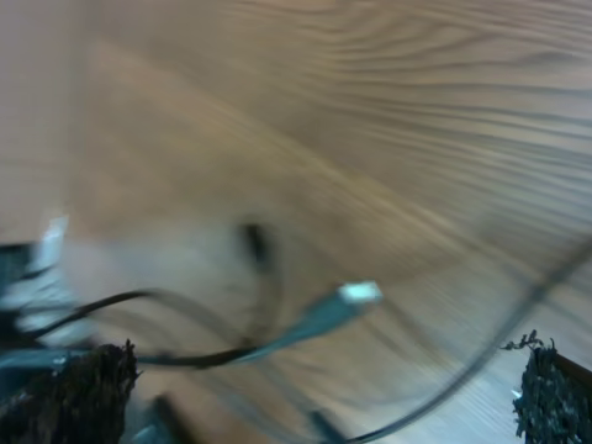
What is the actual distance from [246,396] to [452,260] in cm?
26.7

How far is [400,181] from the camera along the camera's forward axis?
28.8 cm

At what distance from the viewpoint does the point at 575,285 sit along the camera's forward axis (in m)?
0.214

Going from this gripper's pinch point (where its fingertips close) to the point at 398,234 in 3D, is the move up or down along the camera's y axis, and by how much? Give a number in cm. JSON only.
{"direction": "up", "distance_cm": 2.5}

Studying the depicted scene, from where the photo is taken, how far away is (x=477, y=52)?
24.7 centimetres

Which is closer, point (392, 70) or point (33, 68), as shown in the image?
point (392, 70)

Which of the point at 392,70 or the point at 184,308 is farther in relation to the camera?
the point at 184,308

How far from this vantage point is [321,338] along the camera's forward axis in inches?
13.56

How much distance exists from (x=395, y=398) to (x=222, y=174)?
27.2 centimetres

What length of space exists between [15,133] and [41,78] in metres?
0.093

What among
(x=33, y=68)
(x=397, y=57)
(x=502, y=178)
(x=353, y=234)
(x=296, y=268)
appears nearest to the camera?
(x=502, y=178)

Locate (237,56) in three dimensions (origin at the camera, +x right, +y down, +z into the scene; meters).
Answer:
(-0.058, -0.167, 0.407)

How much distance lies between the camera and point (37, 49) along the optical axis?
0.613 m

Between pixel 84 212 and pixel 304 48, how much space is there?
497mm

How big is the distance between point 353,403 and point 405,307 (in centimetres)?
9.8

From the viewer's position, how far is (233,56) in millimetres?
410

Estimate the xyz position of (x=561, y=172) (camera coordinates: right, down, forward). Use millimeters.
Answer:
(153, -29, 217)

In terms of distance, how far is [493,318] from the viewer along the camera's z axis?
0.806 feet

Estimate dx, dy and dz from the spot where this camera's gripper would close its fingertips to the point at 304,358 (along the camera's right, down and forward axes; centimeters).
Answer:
(-0.1, 8.7, 26.4)

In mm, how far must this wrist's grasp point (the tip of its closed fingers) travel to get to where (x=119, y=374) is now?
48

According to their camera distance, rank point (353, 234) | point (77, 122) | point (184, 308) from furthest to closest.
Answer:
point (77, 122)
point (184, 308)
point (353, 234)

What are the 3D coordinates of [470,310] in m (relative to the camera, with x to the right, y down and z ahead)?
(0.116, 0.059, 0.256)

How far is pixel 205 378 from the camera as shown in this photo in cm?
46.3

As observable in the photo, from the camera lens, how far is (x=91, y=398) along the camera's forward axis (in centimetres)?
8.3

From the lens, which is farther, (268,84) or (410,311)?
(268,84)

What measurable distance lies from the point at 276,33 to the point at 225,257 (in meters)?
0.226

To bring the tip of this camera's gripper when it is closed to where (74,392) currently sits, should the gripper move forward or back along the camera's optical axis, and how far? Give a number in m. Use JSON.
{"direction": "back", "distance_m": 0.017}
